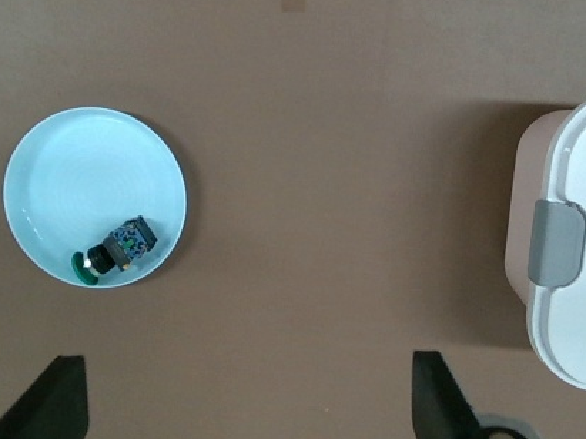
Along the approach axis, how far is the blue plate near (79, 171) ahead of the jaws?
0.400 m.

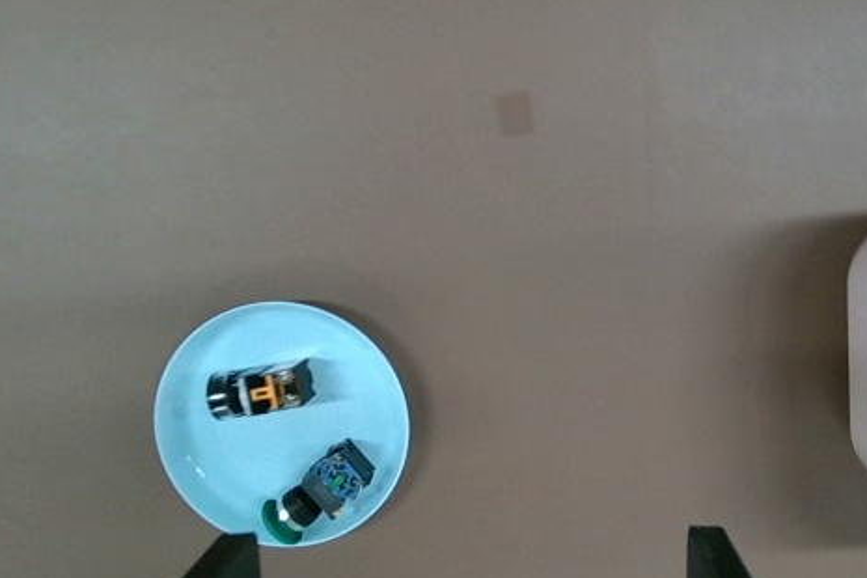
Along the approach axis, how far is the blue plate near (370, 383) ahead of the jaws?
0.365 m.

